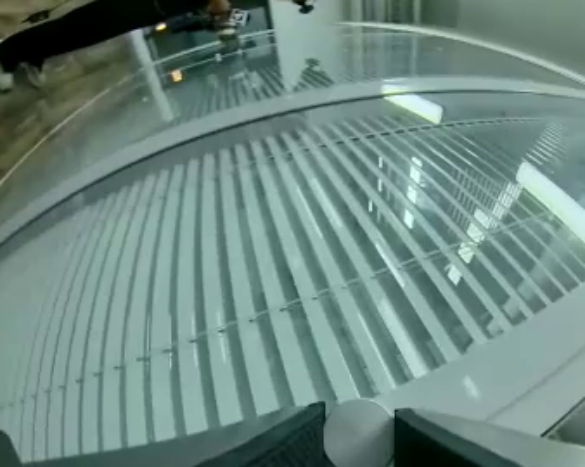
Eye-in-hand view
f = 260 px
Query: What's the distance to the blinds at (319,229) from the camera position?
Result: Looking through the camera, the blinds at (319,229) are about 0.184m away.
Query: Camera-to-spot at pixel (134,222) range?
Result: The spot at pixel (134,222) sits 0.246m from the camera.
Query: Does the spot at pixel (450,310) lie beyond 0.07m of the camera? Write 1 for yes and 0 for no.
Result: 1
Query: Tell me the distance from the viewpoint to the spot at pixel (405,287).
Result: The z-distance from the camera to the spot at pixel (405,287) is 0.138m.
